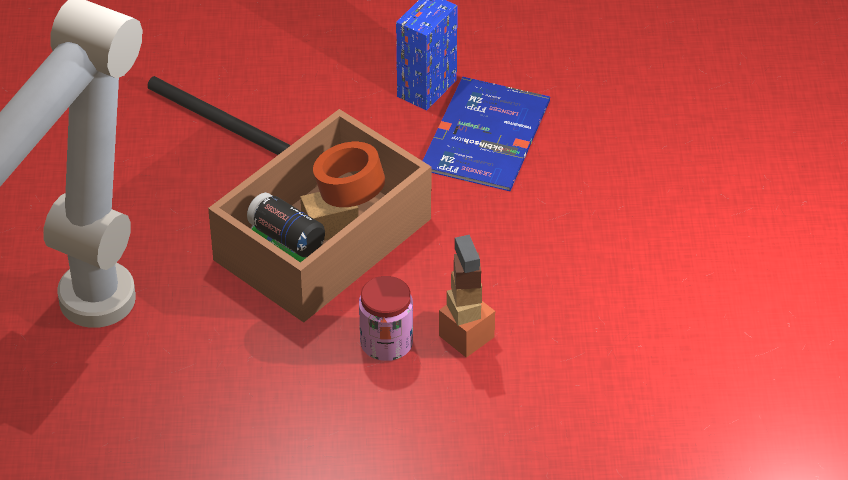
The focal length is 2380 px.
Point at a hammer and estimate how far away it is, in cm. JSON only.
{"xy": [217, 115], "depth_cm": 400.1}
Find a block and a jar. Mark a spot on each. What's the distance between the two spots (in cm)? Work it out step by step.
Block: pixel (467, 332), depth ≈ 362.4 cm
Jar: pixel (286, 224), depth ≈ 369.8 cm
Offset in the image plane ≈ 32.5 cm
Depth offset = 369.8 − 362.4 = 7.4 cm
Total distance = √(offset in the image plane² + depth offset²) = √(32.5² + 7.4²) = 33.3 cm
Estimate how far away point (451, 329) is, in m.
3.654
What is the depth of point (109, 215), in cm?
359.2
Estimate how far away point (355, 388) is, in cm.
362.4
